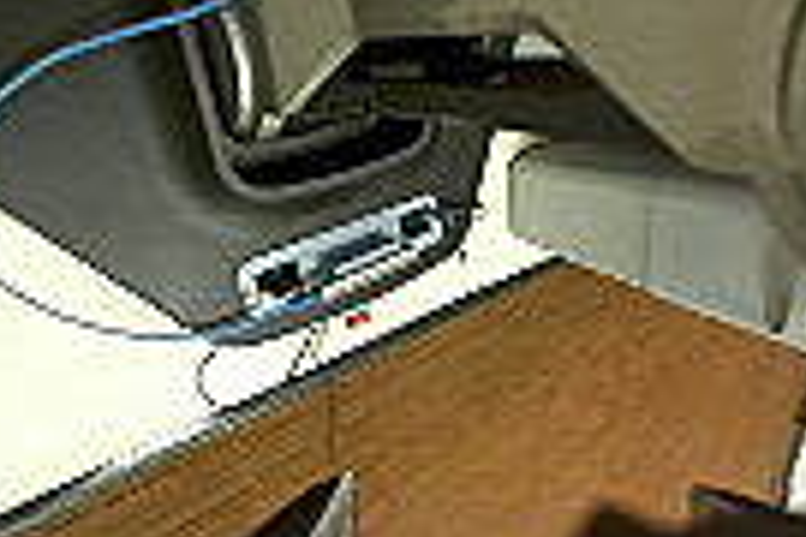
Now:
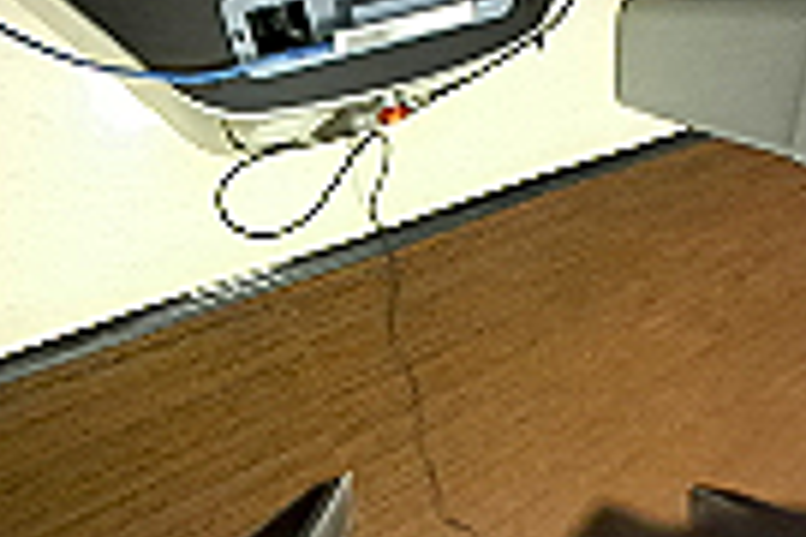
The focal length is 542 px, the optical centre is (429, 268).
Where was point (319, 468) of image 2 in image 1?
out of view
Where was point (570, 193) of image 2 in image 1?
[480, 312]
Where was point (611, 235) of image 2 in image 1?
[516, 341]
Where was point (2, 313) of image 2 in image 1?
out of view
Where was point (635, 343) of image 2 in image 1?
[543, 430]
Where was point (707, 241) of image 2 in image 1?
[593, 335]
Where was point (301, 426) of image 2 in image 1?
out of view
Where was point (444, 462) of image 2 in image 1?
out of view
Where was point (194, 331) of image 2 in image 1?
[147, 481]
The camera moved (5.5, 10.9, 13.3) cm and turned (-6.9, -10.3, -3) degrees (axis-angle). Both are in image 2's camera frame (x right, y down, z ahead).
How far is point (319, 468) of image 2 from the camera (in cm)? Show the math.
Same point in image 1: out of view, so can't triangulate
Estimated depth ≈ 95.9 cm
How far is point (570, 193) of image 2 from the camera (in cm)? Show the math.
Same point in image 1: (480, 312)
Lens distortion: small
Without the rotation = (480, 312) rotated by (6.9, 10.3, 3) degrees = (580, 252)
Parallax in y = 252 − 193 = 59 px
Pixels from centre = 252 − 268 = -16 px
Depth = (focal length × move down − pixels from centre × move ahead) ÷ parallax = (542 × 10.9 − (-16) × 13.3) ÷ 59 = (5907.8 − (-212.8)) ÷ 59 = 6120.6 ÷ 59 = 103.7 cm
